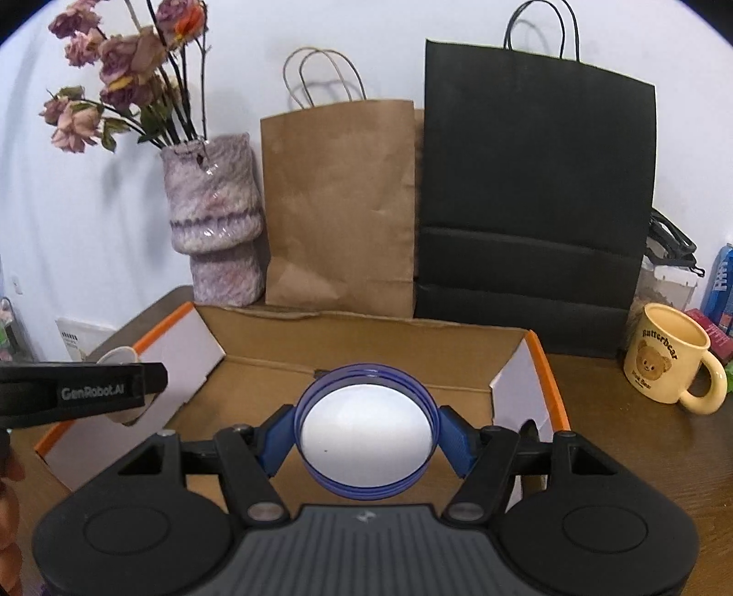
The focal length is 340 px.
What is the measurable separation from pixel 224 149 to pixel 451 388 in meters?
0.373

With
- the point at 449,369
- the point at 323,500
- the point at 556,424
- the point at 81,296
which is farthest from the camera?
the point at 81,296

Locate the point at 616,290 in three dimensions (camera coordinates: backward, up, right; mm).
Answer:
(-299, 43, 274)

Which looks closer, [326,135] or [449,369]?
[449,369]

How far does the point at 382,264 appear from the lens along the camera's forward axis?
1.295 feet

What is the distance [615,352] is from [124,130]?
0.685 m

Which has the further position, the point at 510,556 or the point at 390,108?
the point at 390,108

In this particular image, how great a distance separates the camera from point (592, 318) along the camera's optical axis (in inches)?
12.66

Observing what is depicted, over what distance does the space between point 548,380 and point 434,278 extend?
0.587ft

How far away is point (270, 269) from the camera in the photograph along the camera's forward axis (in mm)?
460

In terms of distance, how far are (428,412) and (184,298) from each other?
499 mm

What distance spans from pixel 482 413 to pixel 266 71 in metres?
0.508

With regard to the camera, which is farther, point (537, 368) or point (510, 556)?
point (537, 368)

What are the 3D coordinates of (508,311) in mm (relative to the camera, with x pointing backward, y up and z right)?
(-346, 21, 152)

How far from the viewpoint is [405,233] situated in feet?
1.234

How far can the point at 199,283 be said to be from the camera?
0.434 m

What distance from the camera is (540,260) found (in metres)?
0.313

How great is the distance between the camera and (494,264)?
0.329 meters

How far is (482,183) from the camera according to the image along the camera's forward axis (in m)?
0.295

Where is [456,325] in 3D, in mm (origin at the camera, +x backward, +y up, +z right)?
(-273, 4, 73)

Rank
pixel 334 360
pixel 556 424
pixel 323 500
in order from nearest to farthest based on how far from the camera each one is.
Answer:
pixel 556 424
pixel 323 500
pixel 334 360

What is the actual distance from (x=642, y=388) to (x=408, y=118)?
1.298ft

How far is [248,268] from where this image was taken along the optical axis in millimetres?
452
